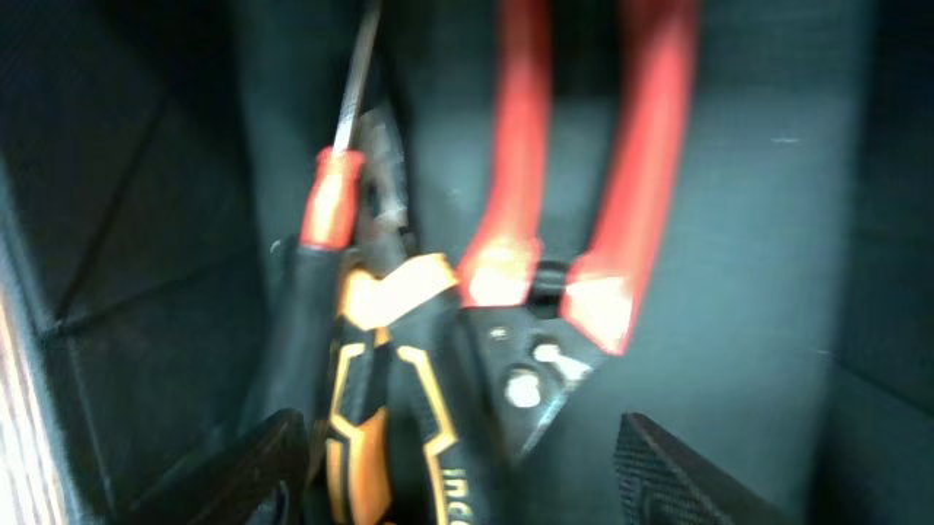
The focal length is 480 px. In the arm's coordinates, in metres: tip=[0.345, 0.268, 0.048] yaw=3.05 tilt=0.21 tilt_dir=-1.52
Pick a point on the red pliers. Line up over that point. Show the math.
Red pliers: at (540, 352)
Where the gripper would land: (466, 362)
Gap right in the picture: about 0.021 m
Gap up in the picture: about -0.001 m
Picture right, in the arm's axes = (cos(yaw), sin(yaw)) = (cos(3.05), sin(3.05)) = (-0.996, 0.091)
Picture up, in the arm's axes = (-sin(yaw), cos(yaw)) = (-0.091, -0.996)
Move = gap right * picture right + gap up * picture up = 0.021 * (-0.996, 0.091) + (-0.001) * (-0.091, -0.996) = (-0.021, 0.003) m
Target = tip + move = (0.345, 0.268) + (-0.021, 0.003) = (0.324, 0.271) m
Length of the move = sqrt((-0.021)^2 + 0.003^2) = 0.021 m
Lined up already (within 0.02 m)? 0.021 >= 0.02, so no
